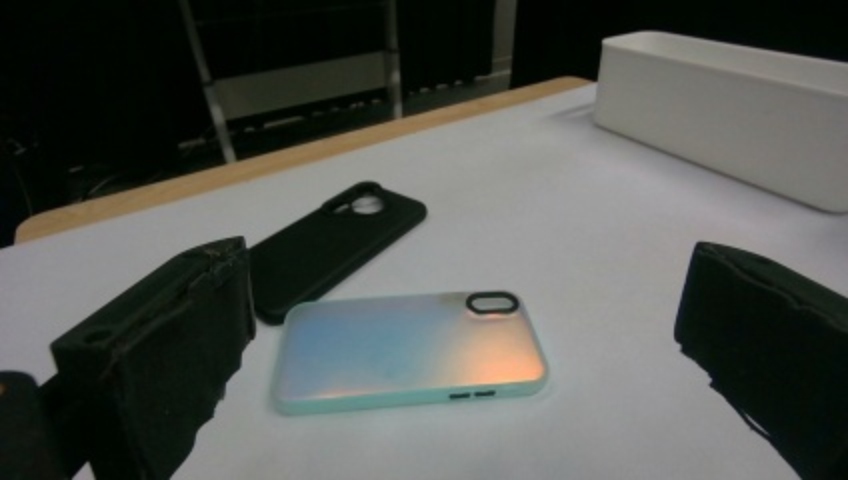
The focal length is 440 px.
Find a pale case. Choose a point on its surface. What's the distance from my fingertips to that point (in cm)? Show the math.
Where the fingertips would meet: at (460, 269), depth ≈ 11.4 cm
Pale case: at (409, 351), depth ≈ 24.4 cm
Ahead = object depth − fingertip depth = 24.4 − 11.4 = 13.0 cm
Right of the fingertips ≈ -1.8 cm
Down from the fingertips ≈ 5.5 cm
Straight-line distance = √(ahead² + right² + down²) = √(13.0² + (-1.8)² + 5.5²) = 14.2 cm
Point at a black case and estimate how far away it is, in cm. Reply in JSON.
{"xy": [333, 245], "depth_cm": 32.4}
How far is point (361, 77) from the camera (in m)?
1.85
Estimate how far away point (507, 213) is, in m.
0.37
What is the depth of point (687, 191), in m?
0.40
